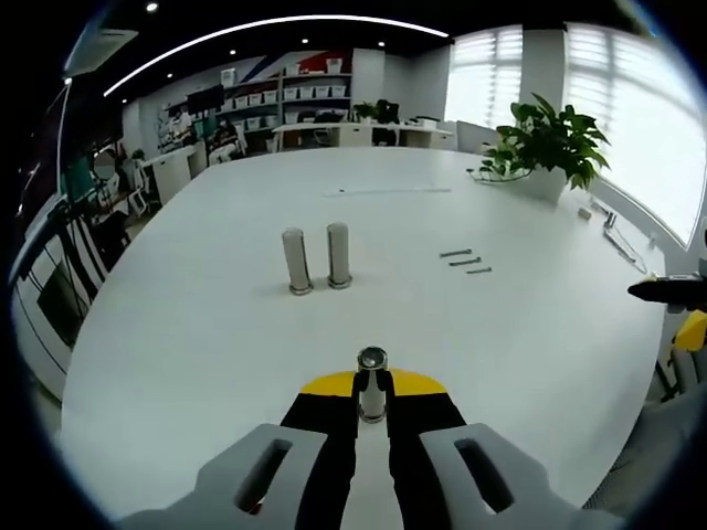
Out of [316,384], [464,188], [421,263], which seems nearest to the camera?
[316,384]

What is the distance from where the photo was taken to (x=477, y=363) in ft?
0.557

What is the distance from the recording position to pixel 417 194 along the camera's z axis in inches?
18.19

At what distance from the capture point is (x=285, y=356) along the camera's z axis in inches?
6.73

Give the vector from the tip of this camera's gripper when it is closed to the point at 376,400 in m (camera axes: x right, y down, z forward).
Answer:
(0.001, 0.015, 0.001)

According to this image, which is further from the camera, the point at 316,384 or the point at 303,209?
the point at 303,209

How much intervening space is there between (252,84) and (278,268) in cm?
519.2

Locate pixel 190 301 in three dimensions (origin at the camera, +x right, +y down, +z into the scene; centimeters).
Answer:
(-19.8, 3.6, 20.3)

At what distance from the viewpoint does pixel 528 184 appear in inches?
23.71

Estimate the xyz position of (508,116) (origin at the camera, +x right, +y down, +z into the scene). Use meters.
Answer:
(1.766, -1.933, 2.084)

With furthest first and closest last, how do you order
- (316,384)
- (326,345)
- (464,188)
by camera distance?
(464,188) > (326,345) > (316,384)

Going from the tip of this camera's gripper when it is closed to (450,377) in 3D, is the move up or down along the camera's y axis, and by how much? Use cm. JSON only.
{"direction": "down", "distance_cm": 2.5}

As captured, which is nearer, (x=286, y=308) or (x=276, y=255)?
(x=286, y=308)

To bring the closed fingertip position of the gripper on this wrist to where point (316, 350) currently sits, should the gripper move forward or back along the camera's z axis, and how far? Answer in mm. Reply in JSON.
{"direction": "forward", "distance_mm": 63}

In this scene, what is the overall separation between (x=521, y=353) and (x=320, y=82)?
16.917ft

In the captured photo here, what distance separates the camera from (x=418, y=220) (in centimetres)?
36.6

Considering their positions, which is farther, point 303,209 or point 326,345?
point 303,209

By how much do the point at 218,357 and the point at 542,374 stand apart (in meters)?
0.288

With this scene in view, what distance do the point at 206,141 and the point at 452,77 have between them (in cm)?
408.0

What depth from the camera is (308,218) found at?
0.355m

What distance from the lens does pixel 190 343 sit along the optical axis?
0.538 ft

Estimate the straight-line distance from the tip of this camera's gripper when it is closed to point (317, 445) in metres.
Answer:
0.068

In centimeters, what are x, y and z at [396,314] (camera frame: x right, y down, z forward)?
(2.5, 4.1, 21.2)

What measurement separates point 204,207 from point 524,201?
79.9 cm

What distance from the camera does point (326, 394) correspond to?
81mm

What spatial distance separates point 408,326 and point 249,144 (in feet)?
16.760

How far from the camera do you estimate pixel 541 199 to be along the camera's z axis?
1.930ft
